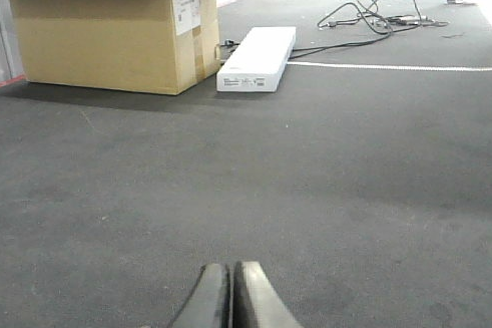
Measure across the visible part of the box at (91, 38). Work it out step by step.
Real size ≈ 50.4 cm
Opposite edges: (18, 39), (219, 37)
Apparent size = sqrt((219 - 18)^2 + (39 - 37)^2) = 201 px
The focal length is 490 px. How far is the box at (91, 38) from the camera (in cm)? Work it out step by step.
Depth = focal length * real size / apparent size = 490 * 50.4 / 201 = 122.9 cm
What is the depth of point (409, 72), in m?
1.243
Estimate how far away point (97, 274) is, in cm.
55.2
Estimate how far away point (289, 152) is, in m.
0.829
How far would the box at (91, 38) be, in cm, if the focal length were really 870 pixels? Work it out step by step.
Depth = focal length * real size / apparent size = 870 * 50.4 / 201 = 218.1 cm
